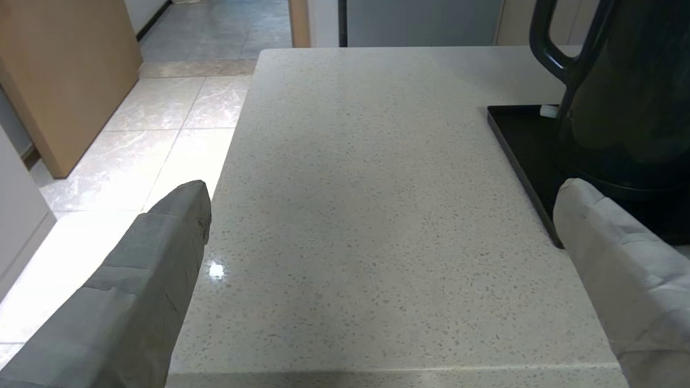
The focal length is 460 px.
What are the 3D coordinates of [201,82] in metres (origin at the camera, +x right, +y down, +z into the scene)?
(-0.836, -0.644, 2.657)

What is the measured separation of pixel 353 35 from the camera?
6.235ft

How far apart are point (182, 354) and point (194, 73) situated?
266.2cm

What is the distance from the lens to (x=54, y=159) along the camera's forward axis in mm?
1839

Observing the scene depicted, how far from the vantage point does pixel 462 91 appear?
0.659 meters

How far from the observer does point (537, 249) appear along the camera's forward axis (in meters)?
0.424

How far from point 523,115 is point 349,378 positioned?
0.414 meters

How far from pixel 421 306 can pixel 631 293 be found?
11.51 inches

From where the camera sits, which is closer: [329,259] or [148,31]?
[329,259]

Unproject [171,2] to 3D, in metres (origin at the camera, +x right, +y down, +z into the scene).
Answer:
(-1.426, -1.567, 3.769)

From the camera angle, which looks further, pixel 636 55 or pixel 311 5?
pixel 311 5

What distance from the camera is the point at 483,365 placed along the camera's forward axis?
334 mm

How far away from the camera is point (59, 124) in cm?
187.3

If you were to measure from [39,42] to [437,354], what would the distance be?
2.049m

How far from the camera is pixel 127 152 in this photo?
2.067 m

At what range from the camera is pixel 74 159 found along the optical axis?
77.46 inches

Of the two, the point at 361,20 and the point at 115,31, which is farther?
the point at 115,31

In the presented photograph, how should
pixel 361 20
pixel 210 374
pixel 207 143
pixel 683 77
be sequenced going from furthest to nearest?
pixel 207 143, pixel 361 20, pixel 683 77, pixel 210 374

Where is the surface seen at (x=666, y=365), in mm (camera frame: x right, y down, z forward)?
(63, 34, 86)

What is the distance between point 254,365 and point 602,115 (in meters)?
0.398

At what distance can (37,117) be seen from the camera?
1734 millimetres

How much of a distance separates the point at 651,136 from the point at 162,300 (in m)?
0.470

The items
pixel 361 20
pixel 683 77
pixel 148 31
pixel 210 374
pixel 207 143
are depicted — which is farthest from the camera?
pixel 148 31
